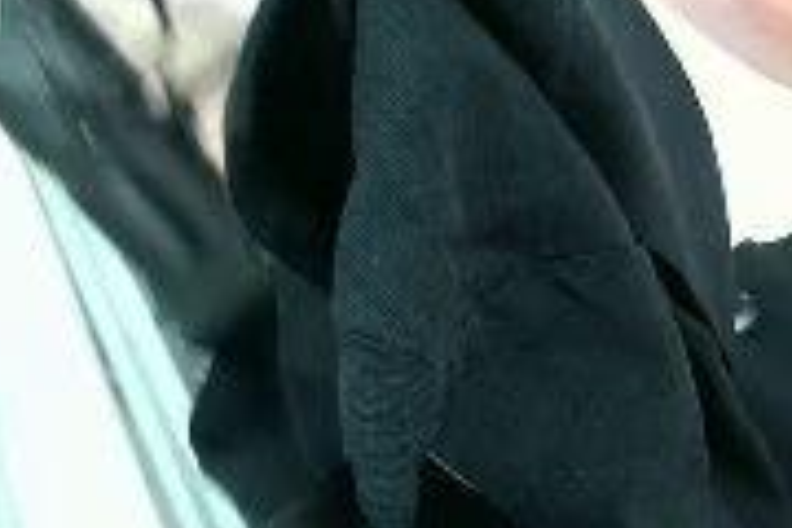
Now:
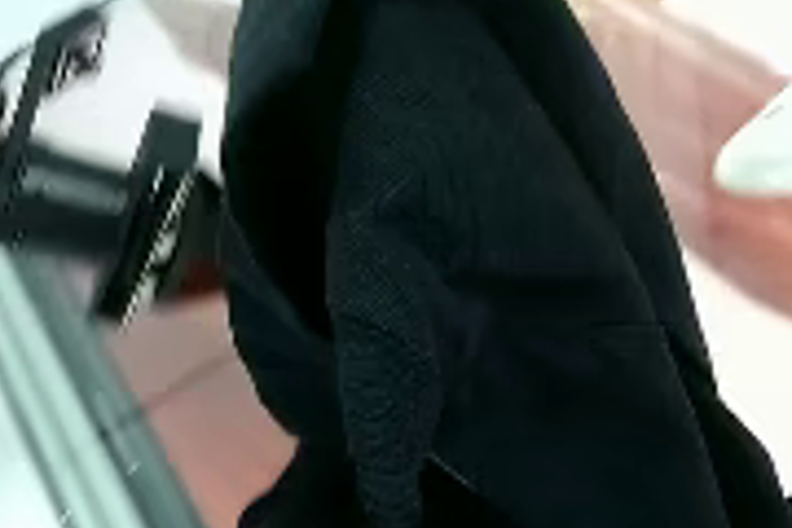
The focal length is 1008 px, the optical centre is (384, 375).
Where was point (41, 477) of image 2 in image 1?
[62, 301]
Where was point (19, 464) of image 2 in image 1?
[43, 291]
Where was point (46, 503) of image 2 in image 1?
[65, 323]
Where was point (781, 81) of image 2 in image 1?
out of view
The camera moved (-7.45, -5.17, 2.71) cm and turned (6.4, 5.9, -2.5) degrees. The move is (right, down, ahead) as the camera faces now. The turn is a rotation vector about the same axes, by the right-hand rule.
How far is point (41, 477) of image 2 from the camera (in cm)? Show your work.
Same point in image 1: (62, 301)
Lens distortion: small
Corrected for the turn = (62, 301) rotated by (-6.4, -5.9, 2.5) degrees = (-54, 396)
Shift in x = -54 − 41 = -95 px
Pixels from centre = -54 − 384 = -438 px
Depth = (focal length × move right − pixels from centre × move ahead) ÷ shift = (1008 × (-7.45) − (-438) × 2.71) ÷ (-95) = (-7509.6 − (-1186.98)) ÷ (-95) = -6322.62 ÷ (-95) = 66.6 cm
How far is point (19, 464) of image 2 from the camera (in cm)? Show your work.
Same point in image 1: (43, 291)
Lens distortion: small
Corrected for the turn = (43, 291) rotated by (-6.4, -5.9, 2.5) degrees = (-74, 385)
Shift in x = -74 − 19 = -93 px
Pixels from centre = -74 − 384 = -458 px
Depth = (focal length × move right − pixels from centre × move ahead) ÷ shift = (1008 × (-7.45) − (-458) × 2.71) ÷ (-93) = (-7509.6 − (-1241.18)) ÷ (-93) = -6268.42 ÷ (-93) = 67.4 cm
